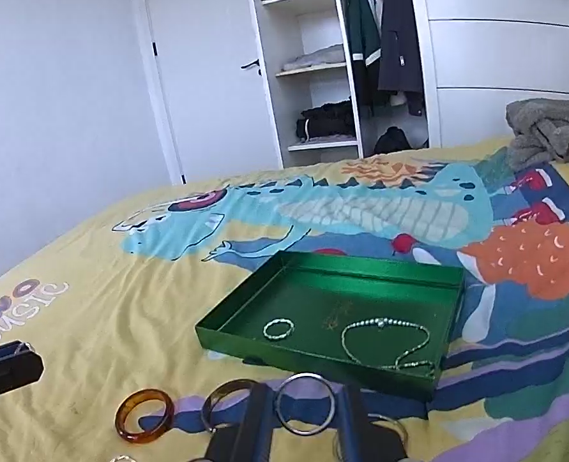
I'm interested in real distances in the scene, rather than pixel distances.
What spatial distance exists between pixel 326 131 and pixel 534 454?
180.4cm

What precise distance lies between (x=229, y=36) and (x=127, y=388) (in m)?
2.355

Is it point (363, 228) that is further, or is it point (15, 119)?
point (15, 119)

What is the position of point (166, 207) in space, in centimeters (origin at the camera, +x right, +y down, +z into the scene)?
(-38.2, -8.4, 123.3)

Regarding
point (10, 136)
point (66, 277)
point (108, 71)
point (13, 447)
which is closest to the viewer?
point (13, 447)

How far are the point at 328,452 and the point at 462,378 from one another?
156mm

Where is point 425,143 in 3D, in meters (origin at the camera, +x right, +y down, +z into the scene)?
(0.694, -0.454, 1.846)

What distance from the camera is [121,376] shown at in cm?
47.2

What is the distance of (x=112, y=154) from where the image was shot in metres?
2.381

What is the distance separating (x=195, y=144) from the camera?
2719 millimetres

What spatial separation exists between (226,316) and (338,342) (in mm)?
169

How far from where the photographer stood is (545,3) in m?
1.143

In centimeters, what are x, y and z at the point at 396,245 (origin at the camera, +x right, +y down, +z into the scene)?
(18.5, 2.2, 62.8)

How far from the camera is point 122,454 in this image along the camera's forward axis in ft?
1.141

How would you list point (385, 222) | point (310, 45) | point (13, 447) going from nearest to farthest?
point (13, 447), point (385, 222), point (310, 45)

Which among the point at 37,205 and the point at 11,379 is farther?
the point at 37,205

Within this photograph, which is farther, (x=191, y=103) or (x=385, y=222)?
(x=191, y=103)

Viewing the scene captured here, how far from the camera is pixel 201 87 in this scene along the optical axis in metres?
2.512

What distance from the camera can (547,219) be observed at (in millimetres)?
544

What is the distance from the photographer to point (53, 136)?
6.405ft

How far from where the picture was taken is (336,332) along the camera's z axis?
18.65 inches

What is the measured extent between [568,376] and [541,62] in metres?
1.513

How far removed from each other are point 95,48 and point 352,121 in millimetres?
1745
